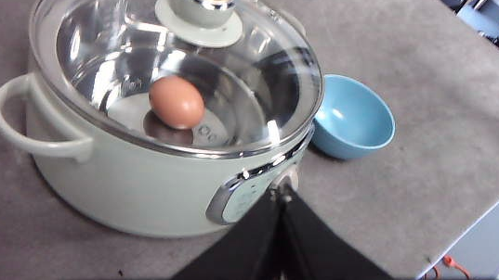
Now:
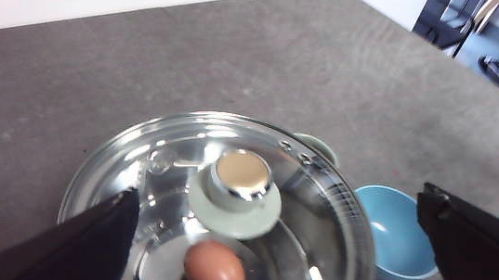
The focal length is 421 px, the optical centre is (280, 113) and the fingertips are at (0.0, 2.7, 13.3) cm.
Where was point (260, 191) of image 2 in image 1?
[222, 5]
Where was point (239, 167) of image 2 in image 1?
out of view
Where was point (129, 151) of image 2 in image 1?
out of view
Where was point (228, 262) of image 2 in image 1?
[190, 95]
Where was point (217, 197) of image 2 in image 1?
[183, 6]
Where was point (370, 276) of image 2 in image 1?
[315, 106]
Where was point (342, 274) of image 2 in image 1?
[292, 110]
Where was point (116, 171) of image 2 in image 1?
out of view
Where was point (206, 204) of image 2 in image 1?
[174, 19]
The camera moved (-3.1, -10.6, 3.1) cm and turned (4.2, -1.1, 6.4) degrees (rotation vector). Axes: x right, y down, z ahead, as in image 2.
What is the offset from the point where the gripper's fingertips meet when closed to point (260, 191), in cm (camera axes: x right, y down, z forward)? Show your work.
In image 1: (222, 5)
Lens distortion: small
Without the rotation = (222, 5) rotated by (-4.2, 1.1, -6.4) degrees = (221, 44)
Shift in y = 44 − 191 = -147 px
Pixels from centre = 44 − 113 = -69 px
Depth = (focal length × move down − pixels from centre × move ahead) / shift = (421 × (-10.6) − (-69) × 3.1) / (-147) = (-4462.6 − (-213.9)) / (-147) = -4248.7 / (-147) = 28.9 cm
Right of the camera = (x − centre x) × depth / focal length = (260 − 280) × 28.9 / 421 = -1.4 cm
Down from the camera = (y − centre y) × depth / focal length = (191 − 113) × 28.9 / 421 = 5.4 cm
From the fingertips = (right, down, depth) − fingertips = (-1.4, 5.4, 28.9) − (0.0, 2.7, 13.3) = (-1.4, 2.7, 15.6) cm
Would closing now pinch that exact spot? no
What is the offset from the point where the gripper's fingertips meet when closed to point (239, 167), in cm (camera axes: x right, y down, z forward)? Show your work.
In image 1: out of view, so can't triangulate
Depth ≈ 30.5 cm
Right of the camera = (x − centre x) × depth / focal length = (239 − 280) × 30.5 / 421 = -3.0 cm
Down from the camera = (y − centre y) × depth / focal length = (167 − 113) × 30.5 / 421 = 3.9 cm
From the fingertips = (right, down, depth) − fingertips = (-3.0, 3.9, 30.5) − (0.0, 2.7, 13.3) = (-3.0, 1.2, 17.2) cm
Would closing now pinch that exact spot? no
